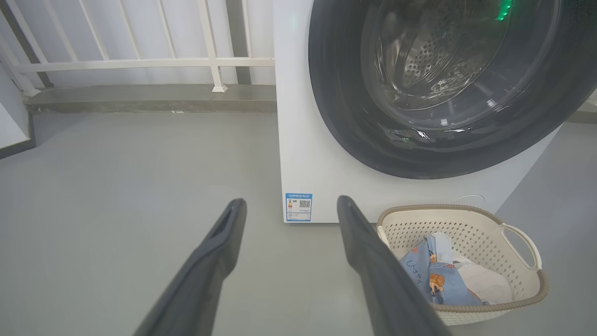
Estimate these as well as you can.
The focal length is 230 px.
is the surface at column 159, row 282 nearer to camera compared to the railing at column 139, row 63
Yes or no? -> Yes
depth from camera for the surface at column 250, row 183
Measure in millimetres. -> 747 millimetres
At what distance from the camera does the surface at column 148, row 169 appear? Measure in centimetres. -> 79.9 centimetres
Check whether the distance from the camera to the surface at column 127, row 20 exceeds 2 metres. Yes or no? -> No
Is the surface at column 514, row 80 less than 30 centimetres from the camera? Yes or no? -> No
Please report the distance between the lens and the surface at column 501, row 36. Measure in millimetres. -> 392 millimetres
